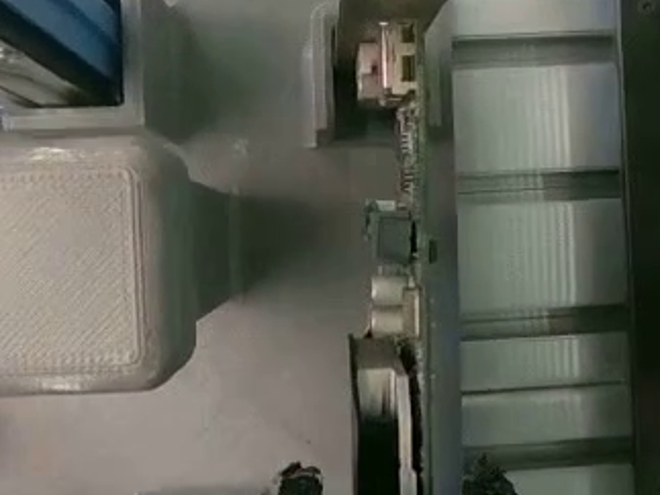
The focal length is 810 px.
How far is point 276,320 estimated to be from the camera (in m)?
0.23

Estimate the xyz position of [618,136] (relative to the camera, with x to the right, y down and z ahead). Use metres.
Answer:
(0.081, -0.031, 0.222)

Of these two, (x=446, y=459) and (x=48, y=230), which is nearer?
(x=48, y=230)

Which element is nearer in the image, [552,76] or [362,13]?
[362,13]

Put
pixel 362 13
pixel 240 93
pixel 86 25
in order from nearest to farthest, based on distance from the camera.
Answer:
pixel 362 13 → pixel 86 25 → pixel 240 93

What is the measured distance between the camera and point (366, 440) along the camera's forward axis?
0.15 metres

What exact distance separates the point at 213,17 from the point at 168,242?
15.1 cm

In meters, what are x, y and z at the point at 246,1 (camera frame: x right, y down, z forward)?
(-0.023, -0.069, 0.228)

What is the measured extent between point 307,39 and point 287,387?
0.10m

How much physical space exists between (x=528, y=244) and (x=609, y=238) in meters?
0.02

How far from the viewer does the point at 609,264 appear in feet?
0.77

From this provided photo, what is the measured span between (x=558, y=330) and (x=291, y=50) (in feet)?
0.37

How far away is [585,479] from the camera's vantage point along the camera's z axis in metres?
0.24

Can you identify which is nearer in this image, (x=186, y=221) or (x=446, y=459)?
(x=186, y=221)

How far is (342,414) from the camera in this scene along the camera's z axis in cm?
23.0

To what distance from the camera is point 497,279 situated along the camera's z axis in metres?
0.24

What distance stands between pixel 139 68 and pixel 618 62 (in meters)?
0.13

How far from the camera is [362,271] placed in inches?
9.03

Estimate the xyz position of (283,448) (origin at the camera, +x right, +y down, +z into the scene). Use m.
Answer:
(-0.013, 0.058, 0.231)

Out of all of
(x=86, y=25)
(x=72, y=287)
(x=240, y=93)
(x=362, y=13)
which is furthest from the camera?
(x=240, y=93)

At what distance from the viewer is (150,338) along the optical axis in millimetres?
90

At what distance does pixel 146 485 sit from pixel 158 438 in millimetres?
14

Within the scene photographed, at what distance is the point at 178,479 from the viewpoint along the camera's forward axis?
0.23 m
